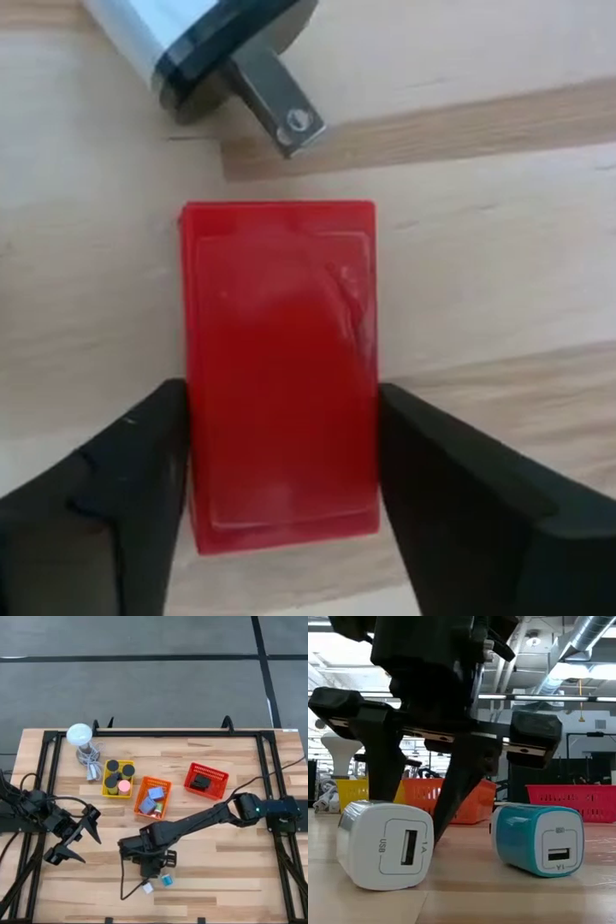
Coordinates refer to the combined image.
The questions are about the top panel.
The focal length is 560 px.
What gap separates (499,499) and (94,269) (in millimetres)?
75

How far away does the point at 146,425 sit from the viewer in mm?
82

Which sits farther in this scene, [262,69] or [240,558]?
[240,558]

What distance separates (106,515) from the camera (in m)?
0.057

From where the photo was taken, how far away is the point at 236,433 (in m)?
0.095

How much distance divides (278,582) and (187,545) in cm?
2.1

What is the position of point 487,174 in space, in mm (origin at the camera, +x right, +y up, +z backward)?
(36, 28, -121)

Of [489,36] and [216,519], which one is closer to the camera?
[216,519]

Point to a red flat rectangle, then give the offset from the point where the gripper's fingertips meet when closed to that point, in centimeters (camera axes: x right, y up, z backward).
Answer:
(279,344), offset (0.0, 1.3, 1.3)

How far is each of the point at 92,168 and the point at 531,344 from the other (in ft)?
0.318

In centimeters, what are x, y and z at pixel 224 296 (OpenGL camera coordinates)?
(-1.4, 0.2, -9.3)

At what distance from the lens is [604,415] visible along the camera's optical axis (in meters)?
0.133

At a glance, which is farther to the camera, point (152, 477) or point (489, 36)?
point (489, 36)

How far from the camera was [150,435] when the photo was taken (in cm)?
7.7

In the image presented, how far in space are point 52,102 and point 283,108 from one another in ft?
0.143

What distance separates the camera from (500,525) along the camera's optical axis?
6.7 centimetres

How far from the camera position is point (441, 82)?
11.7 cm

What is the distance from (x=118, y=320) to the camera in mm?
101
